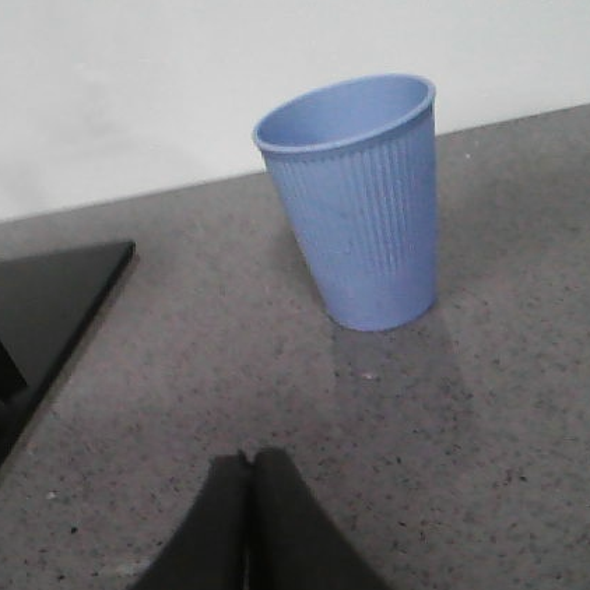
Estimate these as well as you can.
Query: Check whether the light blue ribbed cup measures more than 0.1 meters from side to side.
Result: no
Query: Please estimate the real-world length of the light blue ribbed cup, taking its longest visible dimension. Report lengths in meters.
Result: about 0.120 meters
